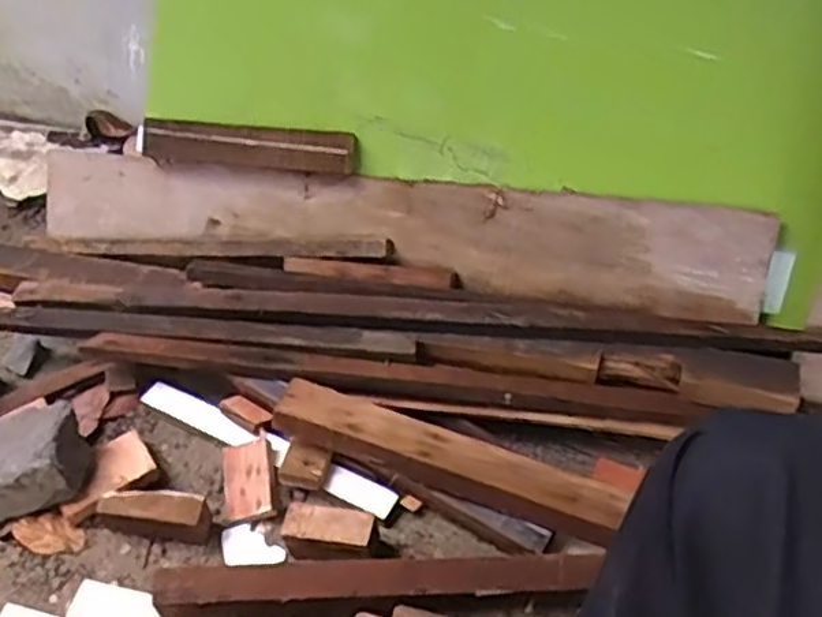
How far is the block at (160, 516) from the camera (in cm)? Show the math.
Edge pixels: (95, 506), (212, 521)
True size ≈ 13.0 cm
Apparent size = √((212 − 95)² + (521 − 506)²) = 118 px
Focal length ≈ 800 px
Depth = focal length × true size ÷ apparent size = 800 × 13.0 ÷ 118 = 88.1 cm
